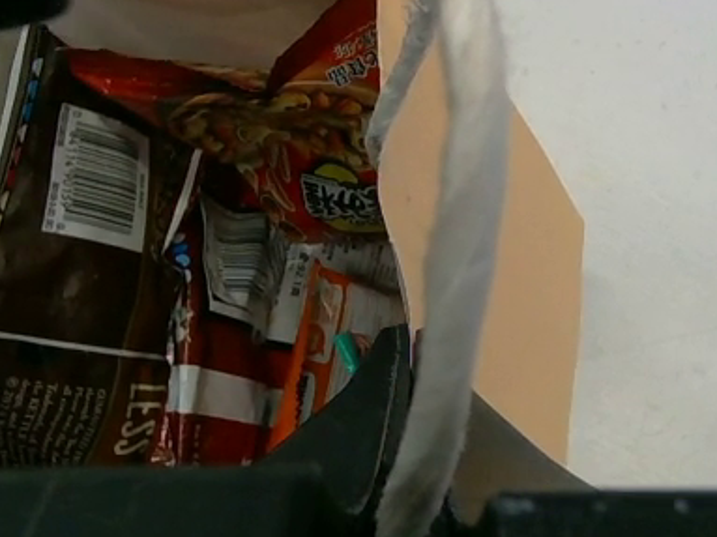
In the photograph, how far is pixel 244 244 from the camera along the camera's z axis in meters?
0.270

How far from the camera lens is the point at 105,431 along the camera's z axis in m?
0.229

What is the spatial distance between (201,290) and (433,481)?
0.186m

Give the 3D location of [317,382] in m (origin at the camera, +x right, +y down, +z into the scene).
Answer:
(-0.013, 0.038, 0.250)

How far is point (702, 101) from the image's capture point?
44.4 centimetres

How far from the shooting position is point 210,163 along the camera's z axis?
258 millimetres

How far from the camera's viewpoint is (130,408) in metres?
0.233

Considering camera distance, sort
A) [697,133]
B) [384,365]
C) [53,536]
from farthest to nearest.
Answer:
[697,133]
[384,365]
[53,536]

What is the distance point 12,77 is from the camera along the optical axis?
215 millimetres

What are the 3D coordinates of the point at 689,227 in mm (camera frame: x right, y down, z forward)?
(197, -24, 422)

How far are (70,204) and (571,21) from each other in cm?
35.3

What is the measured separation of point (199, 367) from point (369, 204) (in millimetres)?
76

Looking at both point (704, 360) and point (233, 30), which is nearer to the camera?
point (233, 30)

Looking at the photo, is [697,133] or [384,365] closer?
[384,365]

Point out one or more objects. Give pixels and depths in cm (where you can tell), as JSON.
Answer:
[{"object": "red packet", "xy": [311, 152], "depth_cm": 22.9}, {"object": "orange packet", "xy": [321, 341], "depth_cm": 25.7}, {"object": "dark brown packet", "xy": [49, 319], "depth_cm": 22.3}, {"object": "paper bag", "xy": [508, 264]}]

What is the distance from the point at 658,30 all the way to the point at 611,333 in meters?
0.204

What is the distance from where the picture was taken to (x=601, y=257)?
0.420m

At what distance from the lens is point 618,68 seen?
0.452m
